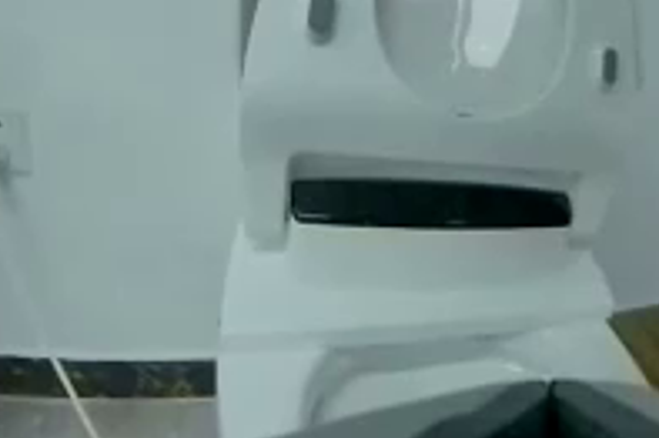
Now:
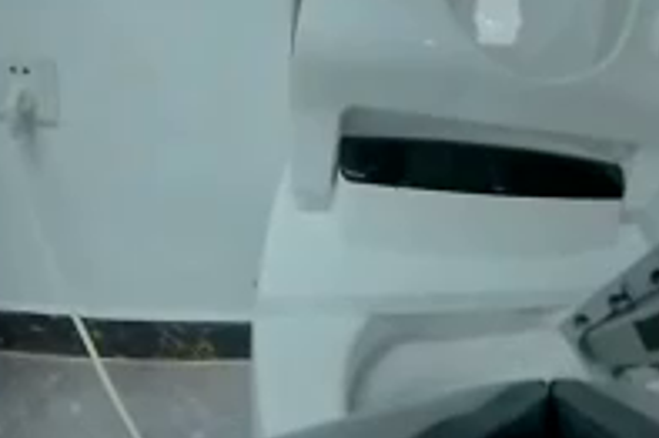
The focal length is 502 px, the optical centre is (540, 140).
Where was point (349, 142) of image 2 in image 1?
[298, 185]
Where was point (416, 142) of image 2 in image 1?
[363, 182]
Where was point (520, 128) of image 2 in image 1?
[463, 164]
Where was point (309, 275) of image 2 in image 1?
[267, 313]
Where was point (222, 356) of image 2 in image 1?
[198, 393]
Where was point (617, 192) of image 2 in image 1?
[564, 219]
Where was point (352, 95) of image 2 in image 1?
[299, 141]
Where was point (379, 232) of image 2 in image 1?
[332, 269]
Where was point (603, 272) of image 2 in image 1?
[557, 297]
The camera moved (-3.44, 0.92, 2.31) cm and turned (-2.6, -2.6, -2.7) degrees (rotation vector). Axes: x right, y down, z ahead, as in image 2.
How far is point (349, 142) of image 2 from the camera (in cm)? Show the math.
In image 1: (298, 185)
Lens distortion: too large to triangulate
Depth by eye ≈ 41.3 cm
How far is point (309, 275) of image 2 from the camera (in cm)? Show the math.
In image 1: (267, 313)
Lens distortion: too large to triangulate
Depth by eye ≈ 38.1 cm
